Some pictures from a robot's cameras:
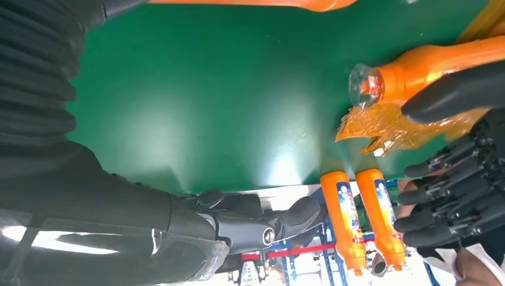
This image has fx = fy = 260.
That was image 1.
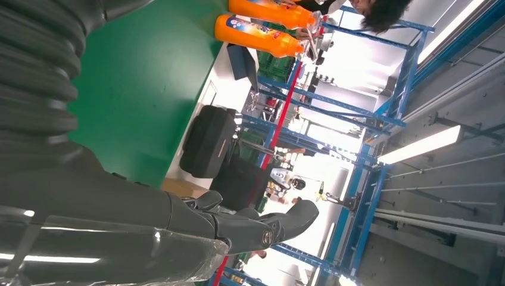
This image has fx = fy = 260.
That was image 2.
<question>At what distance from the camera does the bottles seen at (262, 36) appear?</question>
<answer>29.6 inches.</answer>
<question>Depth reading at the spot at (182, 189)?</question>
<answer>31.9 inches.</answer>
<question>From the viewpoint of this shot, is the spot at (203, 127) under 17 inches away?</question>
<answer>No.</answer>
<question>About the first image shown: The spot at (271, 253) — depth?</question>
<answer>99.2 inches.</answer>
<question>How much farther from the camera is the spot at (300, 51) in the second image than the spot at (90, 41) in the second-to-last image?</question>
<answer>18.3 inches.</answer>
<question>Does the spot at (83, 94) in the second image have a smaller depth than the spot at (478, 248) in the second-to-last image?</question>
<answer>Yes.</answer>
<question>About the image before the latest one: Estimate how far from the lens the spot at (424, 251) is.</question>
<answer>45.3 inches.</answer>
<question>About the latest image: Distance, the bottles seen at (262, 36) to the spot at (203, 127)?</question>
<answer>14.0 inches.</answer>
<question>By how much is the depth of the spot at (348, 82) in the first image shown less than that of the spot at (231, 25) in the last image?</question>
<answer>14.6 inches.</answer>
